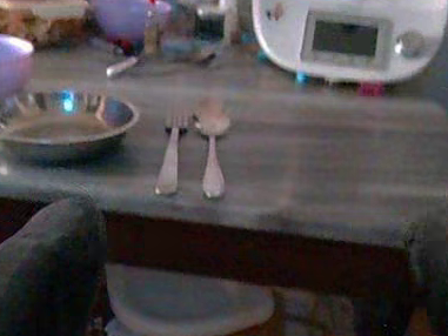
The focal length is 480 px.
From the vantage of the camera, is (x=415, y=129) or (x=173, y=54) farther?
(x=173, y=54)

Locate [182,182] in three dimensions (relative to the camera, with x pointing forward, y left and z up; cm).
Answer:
(37.6, 3.3, -1.2)

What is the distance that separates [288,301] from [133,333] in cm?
30.1

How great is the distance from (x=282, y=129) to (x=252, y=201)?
6.45 inches

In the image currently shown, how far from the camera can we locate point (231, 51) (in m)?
0.83

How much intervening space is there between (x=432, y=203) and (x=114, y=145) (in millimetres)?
262

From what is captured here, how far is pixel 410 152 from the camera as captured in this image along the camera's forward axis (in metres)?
0.48

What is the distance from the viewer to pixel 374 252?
35.1 cm

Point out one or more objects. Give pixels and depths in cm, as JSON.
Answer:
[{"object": "fork", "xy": [170, 155], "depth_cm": 40.8}]

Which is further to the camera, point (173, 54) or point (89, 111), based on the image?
point (173, 54)

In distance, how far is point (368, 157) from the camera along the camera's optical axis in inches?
17.94

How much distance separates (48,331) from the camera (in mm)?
70

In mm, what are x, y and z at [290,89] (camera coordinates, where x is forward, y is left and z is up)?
(655, -89, 105)

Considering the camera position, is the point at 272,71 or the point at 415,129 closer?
the point at 415,129

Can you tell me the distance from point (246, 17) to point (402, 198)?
615mm

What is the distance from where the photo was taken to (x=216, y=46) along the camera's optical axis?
819 mm

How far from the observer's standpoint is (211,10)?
2.749 feet

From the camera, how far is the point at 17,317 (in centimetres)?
6.2
